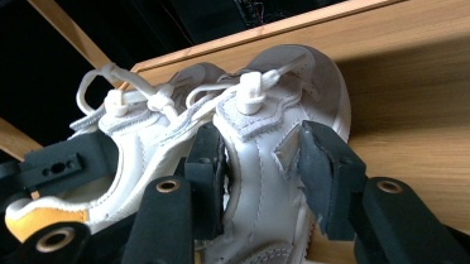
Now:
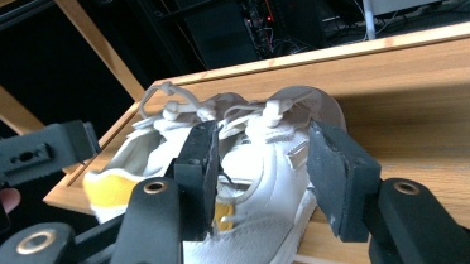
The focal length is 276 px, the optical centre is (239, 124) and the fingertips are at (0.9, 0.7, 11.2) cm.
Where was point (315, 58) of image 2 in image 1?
[311, 20]
